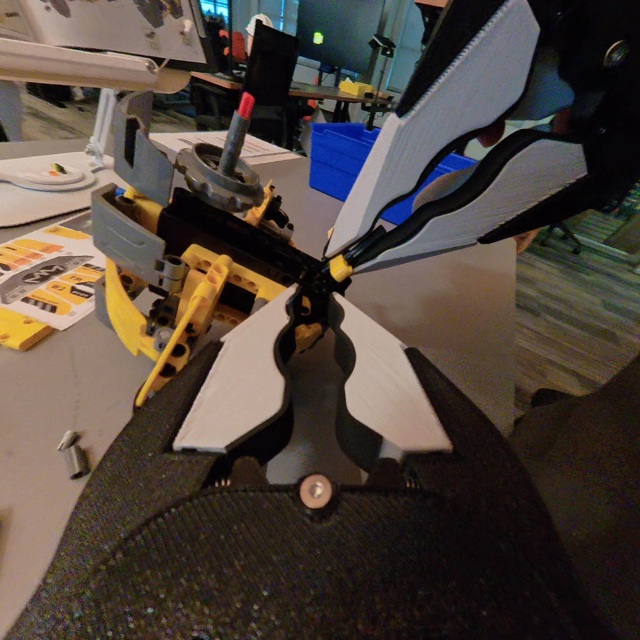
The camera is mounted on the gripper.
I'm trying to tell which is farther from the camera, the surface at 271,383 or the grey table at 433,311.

the grey table at 433,311

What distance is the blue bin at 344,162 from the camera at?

47.4 centimetres

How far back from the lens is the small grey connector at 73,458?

14.3 centimetres

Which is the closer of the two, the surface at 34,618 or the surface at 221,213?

the surface at 34,618

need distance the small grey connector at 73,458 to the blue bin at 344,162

51.2 centimetres

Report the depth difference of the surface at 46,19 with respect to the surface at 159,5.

-6.5 centimetres

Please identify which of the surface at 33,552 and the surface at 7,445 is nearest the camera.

the surface at 33,552

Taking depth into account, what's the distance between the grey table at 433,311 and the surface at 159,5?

46.0 centimetres

